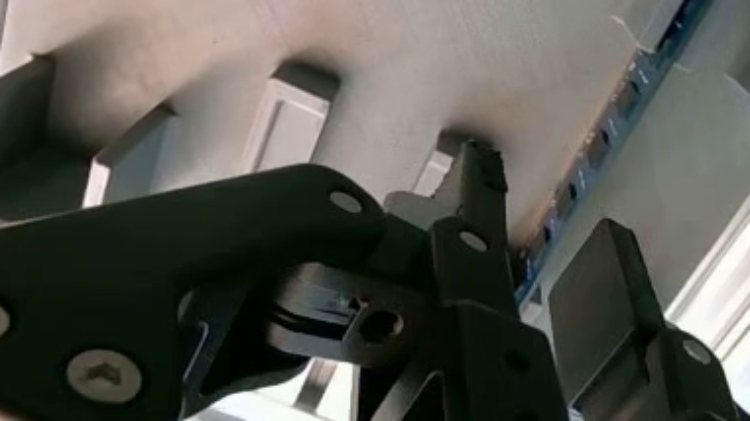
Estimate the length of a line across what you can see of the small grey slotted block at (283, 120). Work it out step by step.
True span ≈ 1.7 cm
Opposite edges: (259, 112), (320, 134)
Span in pixels = √((320 − 259)² + (134 − 112)²) = 65 px
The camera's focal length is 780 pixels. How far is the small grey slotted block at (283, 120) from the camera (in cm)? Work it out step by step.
Depth = focal length × true span / span in pixels = 780 × 1.7 / 65 = 20.4 cm
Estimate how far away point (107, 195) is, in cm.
19.4
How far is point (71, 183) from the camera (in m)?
0.223
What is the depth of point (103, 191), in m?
0.191
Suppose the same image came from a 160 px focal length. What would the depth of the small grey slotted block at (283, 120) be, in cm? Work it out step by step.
Depth = focal length × true span / span in pixels = 160 × 1.7 / 65 = 4.2 cm
